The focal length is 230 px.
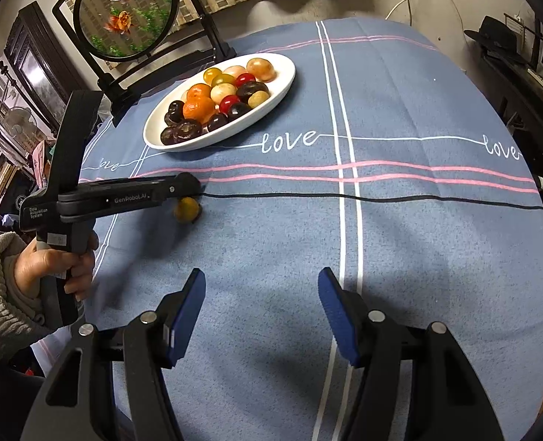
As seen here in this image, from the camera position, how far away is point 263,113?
244 millimetres

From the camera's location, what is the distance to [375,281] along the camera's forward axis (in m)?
0.143

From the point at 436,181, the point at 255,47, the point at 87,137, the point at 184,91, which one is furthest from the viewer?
the point at 255,47

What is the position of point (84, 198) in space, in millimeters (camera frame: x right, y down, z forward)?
(-127, -14, 115)

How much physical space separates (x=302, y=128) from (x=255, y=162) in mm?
64

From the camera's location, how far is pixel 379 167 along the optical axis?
17.7cm

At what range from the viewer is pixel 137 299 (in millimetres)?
195

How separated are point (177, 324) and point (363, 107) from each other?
0.262m

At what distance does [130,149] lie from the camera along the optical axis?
35.8 cm

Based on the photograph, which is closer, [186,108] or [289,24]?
[186,108]

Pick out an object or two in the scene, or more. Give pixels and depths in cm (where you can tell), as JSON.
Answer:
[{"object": "desk", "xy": [413, 250], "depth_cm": 13.9}, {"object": "small yellow fruit", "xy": [186, 209], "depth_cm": 21.2}, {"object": "round glass panel", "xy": [128, 14]}]

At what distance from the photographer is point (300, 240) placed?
0.177 m

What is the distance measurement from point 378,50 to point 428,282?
0.358 m

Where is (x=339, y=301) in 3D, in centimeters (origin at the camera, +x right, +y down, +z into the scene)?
(2.9, 3.4, 8.9)

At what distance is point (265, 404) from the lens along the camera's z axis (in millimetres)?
120

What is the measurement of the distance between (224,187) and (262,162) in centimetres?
4.8

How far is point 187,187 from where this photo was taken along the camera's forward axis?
22.4cm

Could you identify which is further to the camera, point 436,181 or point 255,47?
point 255,47
